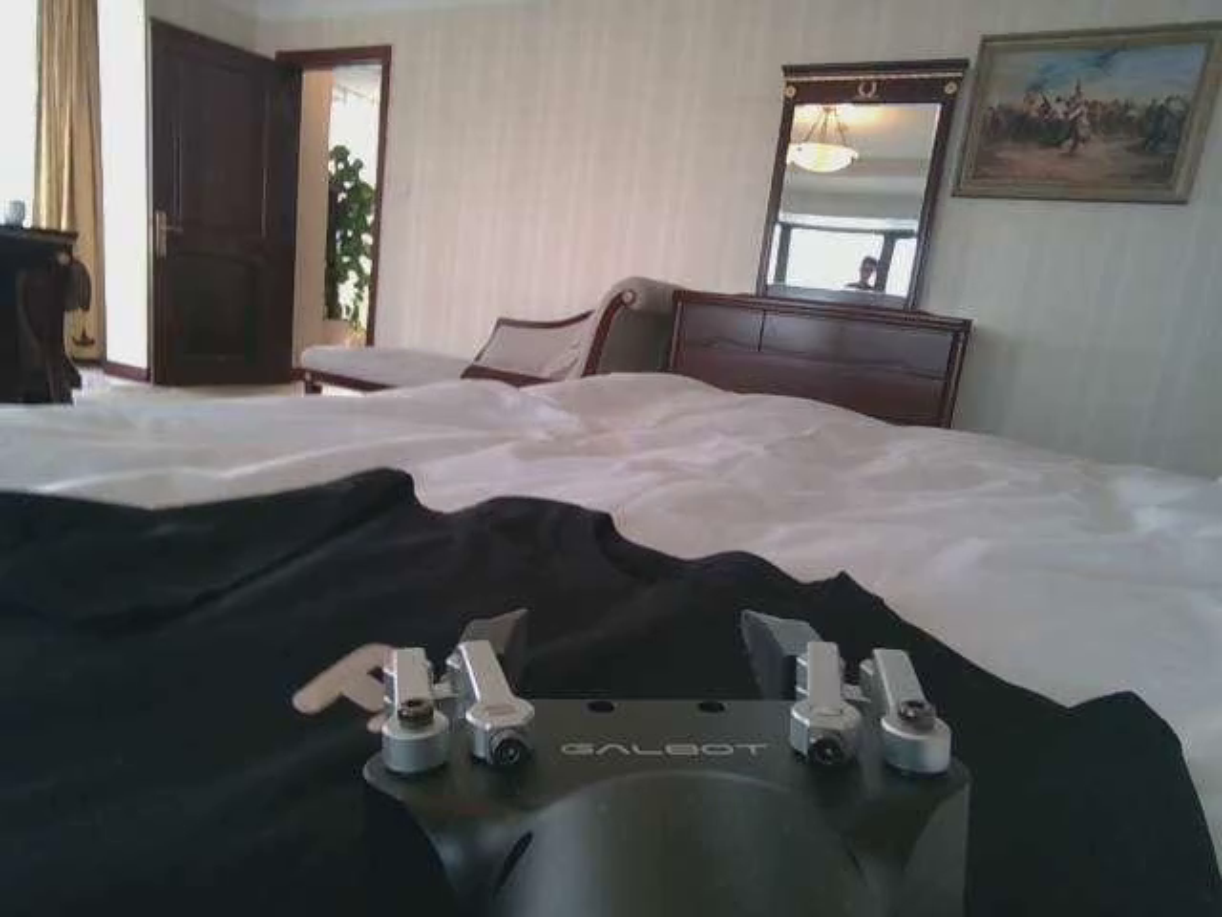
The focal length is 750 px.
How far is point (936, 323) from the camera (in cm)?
269.4
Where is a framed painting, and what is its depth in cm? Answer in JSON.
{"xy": [1083, 115], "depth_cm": 279.5}
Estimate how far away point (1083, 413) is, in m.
2.934
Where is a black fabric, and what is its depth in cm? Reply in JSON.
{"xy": [167, 784], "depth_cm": 23.1}
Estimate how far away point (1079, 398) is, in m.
2.931
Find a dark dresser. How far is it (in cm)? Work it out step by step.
Position in the image: (888, 363)
Endpoints: (673, 341), (960, 373)
Apparent size = sqrt((960 - 673)^2 + (373 - 341)^2) = 289 px
Actual size: about 111.1 cm
Depth = focal length * actual size / apparent size = 750 * 111.1 / 289 = 288.3 cm
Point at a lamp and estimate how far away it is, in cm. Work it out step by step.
Position in the image: (816, 153)
Endpoints: (808, 132), (848, 165)
Apparent size = sqrt((848 - 808)^2 + (165 - 132)^2) = 52 px
Actual size: about 22.5 cm
Depth = focal length * actual size / apparent size = 750 * 22.5 / 52 = 324.5 cm
